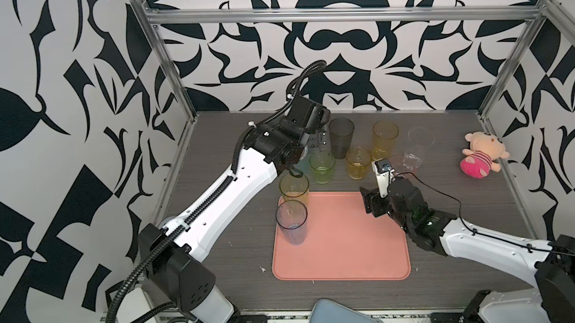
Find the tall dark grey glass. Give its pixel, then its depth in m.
(342, 128), 1.015 m
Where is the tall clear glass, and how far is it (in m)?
(419, 139), 0.981 m
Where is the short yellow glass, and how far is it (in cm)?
(357, 158), 104.6 cm
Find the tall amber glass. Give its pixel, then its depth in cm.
(384, 131), 100.2 cm
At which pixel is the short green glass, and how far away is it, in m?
(322, 166), 1.061 m
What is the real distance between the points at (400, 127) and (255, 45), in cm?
56.5
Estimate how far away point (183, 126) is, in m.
1.27
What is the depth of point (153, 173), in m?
1.03
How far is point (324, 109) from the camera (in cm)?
59.7
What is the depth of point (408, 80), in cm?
119.6
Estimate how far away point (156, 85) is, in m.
1.05
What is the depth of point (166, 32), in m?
1.02
